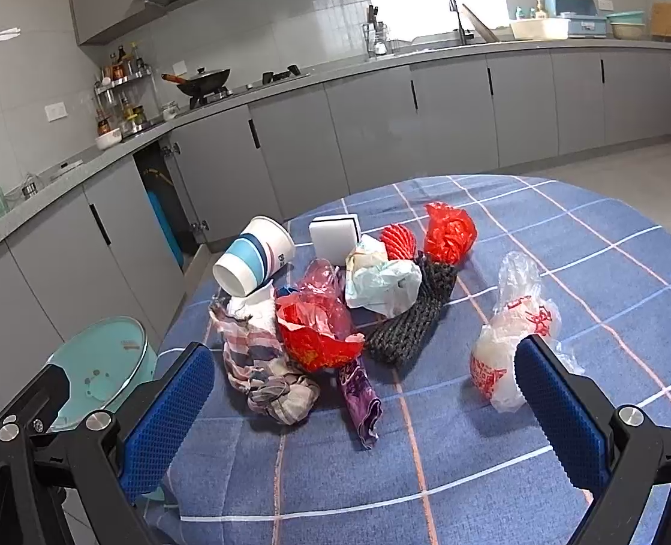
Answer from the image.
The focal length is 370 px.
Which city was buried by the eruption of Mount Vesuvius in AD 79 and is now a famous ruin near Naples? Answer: Pompeii was buried by the eruption of Mount Vesuvius in AD 79.
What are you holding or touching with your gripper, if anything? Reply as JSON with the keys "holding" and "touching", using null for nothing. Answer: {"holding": null, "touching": null}
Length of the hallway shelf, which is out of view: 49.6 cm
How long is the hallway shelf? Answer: 49.6 cm
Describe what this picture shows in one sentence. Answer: A gripper reaches over a table with a blue checked cloth, where a paper cup, crumpled plastic bags and bits of fabric lie in a kitchen with grey cabinets.
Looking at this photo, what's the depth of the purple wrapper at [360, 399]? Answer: 0.240 m
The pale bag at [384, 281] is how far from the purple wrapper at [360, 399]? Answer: 0.096 m
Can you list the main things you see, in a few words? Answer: Paper cup, crumpled bags, cloth, table, cabinets, wok
